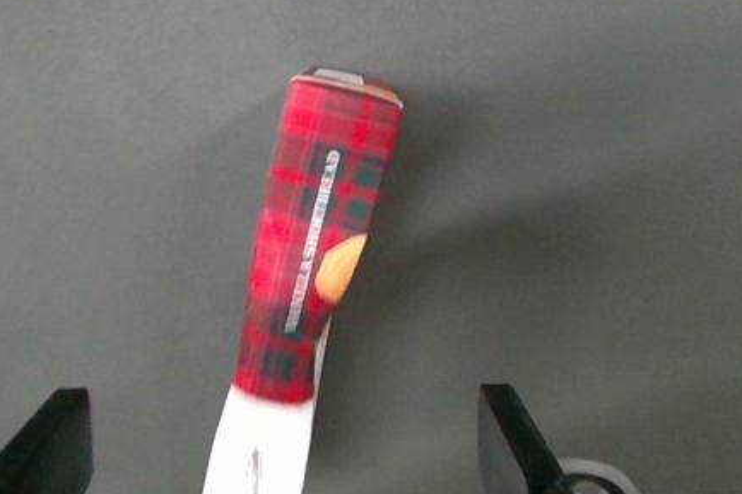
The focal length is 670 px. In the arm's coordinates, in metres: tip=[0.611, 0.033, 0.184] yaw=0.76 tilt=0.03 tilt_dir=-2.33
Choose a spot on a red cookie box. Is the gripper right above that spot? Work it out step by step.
Red cookie box: pixel (303, 306)
Going straight down, the gripper lands at: (300, 289)
Offset right in the picture ≈ 0.002 m
Offset up in the picture ≈ -0.007 m
Picture right, in the arm's axes = (cos(yaw), sin(yaw)) = (cos(0.76), sin(0.76)) = (0.725, 0.689)
Picture up, in the arm's axes = (-sin(yaw), cos(yaw)) = (-0.689, 0.725)
Move = offset right × picture right + offset up × picture up = 0.002 × (0.725, 0.689) + (-0.007) × (-0.689, 0.725) = (0.006, -0.004) m
Goal = tip + move = (0.611, 0.033) + (0.006, -0.004) = (0.617, 0.029) m
Length of the move = √(0.006² + (-0.004)²) = 0.007 m
Lined up (within 0.02 m)? 0.007 < 0.02, so yes
